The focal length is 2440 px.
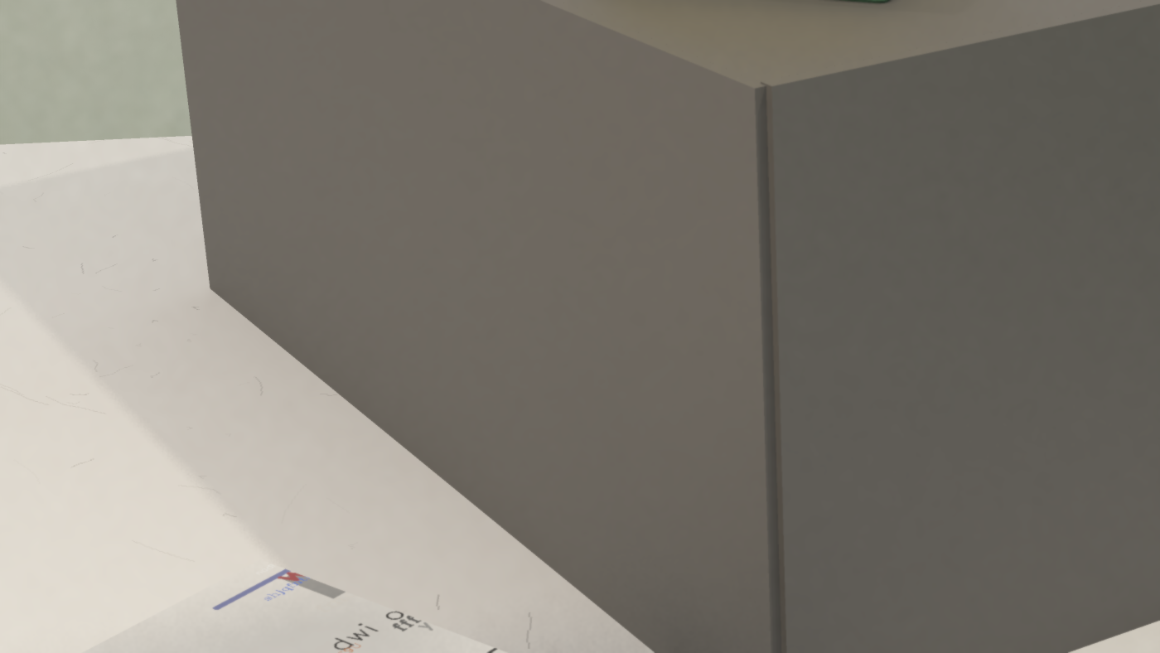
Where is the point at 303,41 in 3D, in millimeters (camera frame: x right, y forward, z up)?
(-102, 901, 105)

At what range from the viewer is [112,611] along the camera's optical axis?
795 mm

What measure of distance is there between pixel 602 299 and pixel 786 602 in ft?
0.364

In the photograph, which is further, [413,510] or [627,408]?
[413,510]

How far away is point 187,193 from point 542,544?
17.74 inches

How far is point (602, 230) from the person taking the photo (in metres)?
0.717

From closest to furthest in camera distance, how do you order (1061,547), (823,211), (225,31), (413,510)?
(823,211)
(1061,547)
(413,510)
(225,31)

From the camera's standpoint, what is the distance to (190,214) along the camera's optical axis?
116.8 centimetres

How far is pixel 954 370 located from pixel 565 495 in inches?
6.14

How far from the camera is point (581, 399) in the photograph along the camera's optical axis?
0.757m

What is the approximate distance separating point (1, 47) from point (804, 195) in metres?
2.255

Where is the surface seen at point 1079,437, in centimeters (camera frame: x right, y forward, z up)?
(14.6, 71.2, -3.2)

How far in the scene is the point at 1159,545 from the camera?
74.2 centimetres

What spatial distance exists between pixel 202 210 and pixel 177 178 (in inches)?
6.77

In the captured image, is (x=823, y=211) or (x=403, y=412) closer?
(x=823, y=211)

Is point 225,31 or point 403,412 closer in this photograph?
point 403,412

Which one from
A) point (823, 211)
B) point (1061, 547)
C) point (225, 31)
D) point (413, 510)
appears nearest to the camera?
point (823, 211)

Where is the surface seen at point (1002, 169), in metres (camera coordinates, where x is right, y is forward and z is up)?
(0.115, 0.667, 0.043)

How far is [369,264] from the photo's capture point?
89.3 centimetres

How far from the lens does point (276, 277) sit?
98.9 centimetres

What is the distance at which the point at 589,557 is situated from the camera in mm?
778

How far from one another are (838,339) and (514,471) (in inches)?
7.42

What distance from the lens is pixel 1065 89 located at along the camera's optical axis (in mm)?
669
